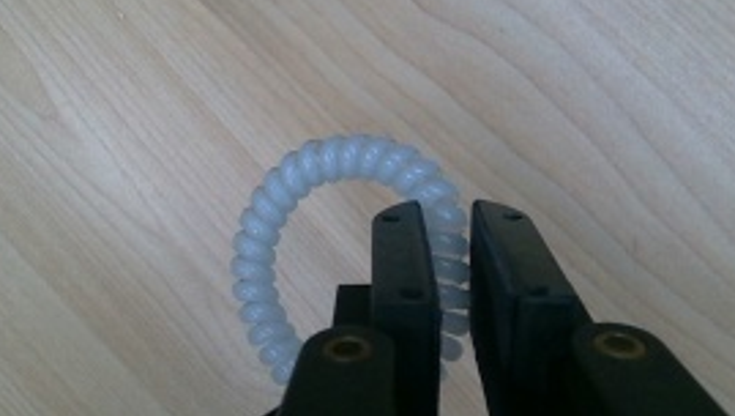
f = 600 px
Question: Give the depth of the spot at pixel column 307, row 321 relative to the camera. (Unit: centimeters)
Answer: Looks like 19 cm.

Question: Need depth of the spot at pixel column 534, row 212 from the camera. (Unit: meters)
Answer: Roughly 0.18 m.

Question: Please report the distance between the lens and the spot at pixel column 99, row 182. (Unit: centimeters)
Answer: Its depth is about 19 cm.

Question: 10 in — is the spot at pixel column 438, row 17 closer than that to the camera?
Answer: yes

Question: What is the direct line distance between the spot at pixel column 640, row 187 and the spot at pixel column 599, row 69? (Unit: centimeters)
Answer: About 4 cm apart.

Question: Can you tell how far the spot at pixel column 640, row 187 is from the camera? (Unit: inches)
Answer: Roughly 7 in.

